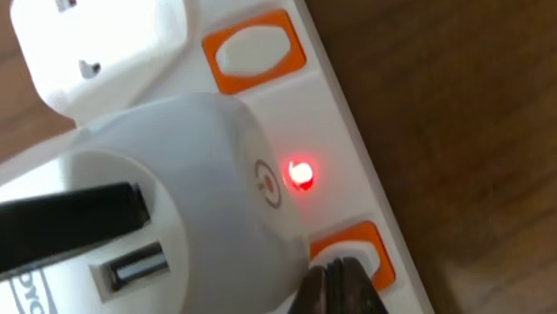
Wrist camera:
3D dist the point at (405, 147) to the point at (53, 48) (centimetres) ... 9.2
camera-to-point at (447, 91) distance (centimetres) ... 10.9
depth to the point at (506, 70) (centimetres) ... 10.5
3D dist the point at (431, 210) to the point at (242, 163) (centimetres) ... 5.9
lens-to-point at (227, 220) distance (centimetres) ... 7.4
